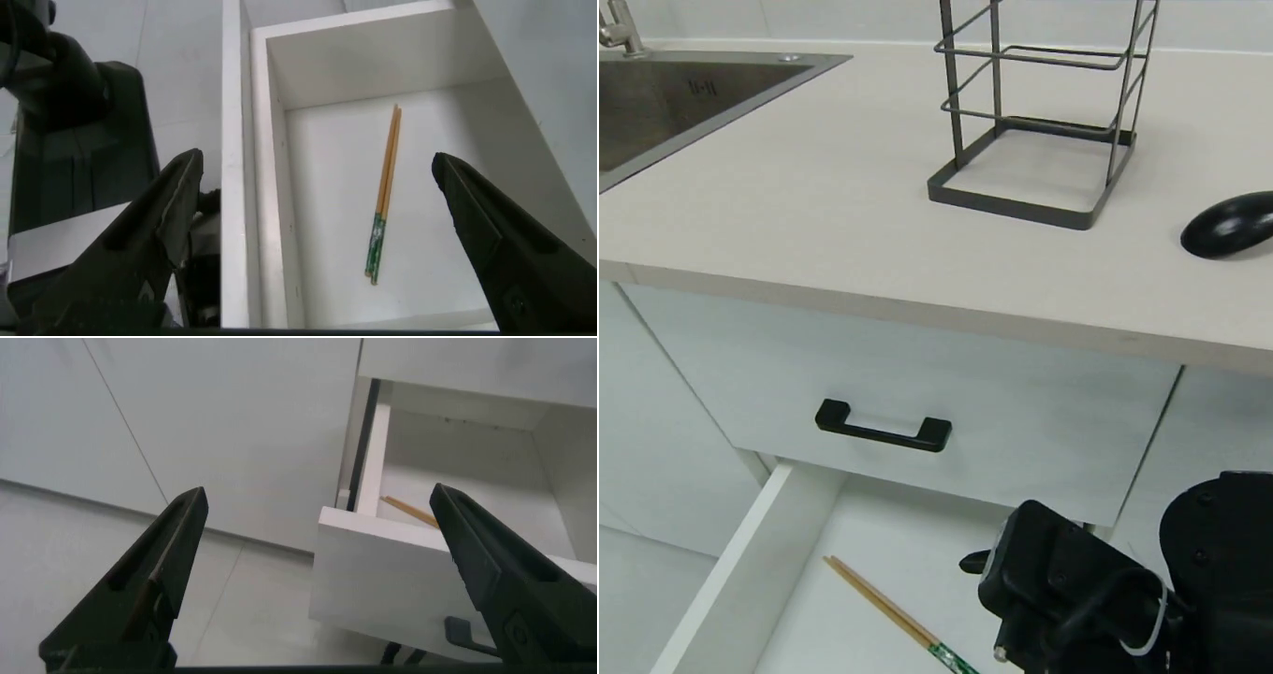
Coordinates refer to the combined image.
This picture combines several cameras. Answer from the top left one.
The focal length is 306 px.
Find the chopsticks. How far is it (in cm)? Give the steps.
Position in the image: (384, 195)
Edge pixels: (370, 280), (397, 105)
Size in the image = √((397 - 370)² + (280 - 105)²) = 177 px
Real size ≈ 22.8 cm
Depth = focal length · real size / size in the image = 306 · 22.8 / 177 = 39.4 cm
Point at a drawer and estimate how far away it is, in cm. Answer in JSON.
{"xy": [266, 186], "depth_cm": 25.8}
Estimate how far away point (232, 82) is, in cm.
25.4
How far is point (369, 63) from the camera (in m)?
0.373
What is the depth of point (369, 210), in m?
0.369
